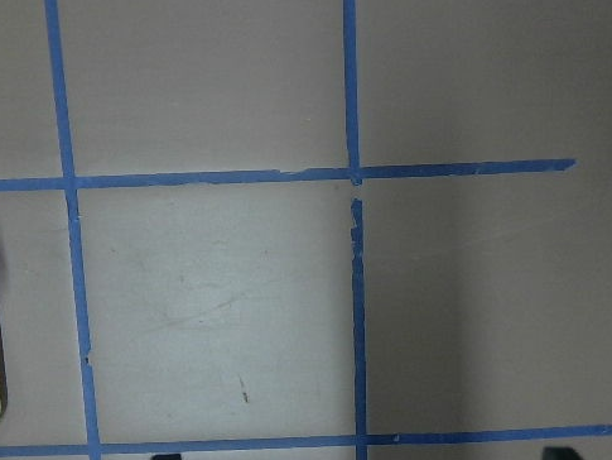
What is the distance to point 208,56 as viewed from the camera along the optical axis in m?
0.484

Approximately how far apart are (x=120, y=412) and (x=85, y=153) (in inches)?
9.08

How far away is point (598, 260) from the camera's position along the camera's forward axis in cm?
50.2

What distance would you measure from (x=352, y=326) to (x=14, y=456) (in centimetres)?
33.1

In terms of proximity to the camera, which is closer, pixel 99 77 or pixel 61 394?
pixel 99 77

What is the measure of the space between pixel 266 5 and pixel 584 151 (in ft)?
0.952

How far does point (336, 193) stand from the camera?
49.7cm

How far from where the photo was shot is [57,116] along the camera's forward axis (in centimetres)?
49.1

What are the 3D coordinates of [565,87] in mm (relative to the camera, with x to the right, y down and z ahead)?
(215, -118, 484)

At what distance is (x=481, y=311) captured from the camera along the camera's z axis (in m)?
0.508

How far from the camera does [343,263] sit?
504 millimetres

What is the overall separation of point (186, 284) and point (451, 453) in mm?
284

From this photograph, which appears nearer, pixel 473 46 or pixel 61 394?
pixel 473 46

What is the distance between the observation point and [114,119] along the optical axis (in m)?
0.491

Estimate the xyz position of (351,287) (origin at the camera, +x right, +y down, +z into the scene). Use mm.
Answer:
(40, 50, 507)

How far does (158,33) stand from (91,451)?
14.66 inches

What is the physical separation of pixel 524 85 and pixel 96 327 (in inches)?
16.53

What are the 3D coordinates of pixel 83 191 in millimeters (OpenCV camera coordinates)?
(-188, -32, 499)

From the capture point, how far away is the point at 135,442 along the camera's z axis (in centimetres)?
52.7

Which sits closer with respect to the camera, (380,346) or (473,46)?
(473,46)

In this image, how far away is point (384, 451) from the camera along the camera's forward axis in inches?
20.69
